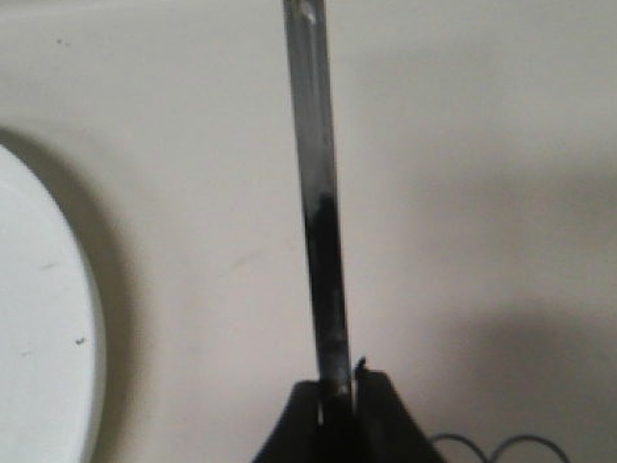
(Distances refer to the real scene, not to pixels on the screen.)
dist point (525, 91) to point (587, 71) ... 1.9 centimetres
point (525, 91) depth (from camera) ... 20.5 centimetres
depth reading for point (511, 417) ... 18.3 centimetres
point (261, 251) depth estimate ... 21.4 centimetres
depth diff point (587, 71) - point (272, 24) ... -3.4 centimetres
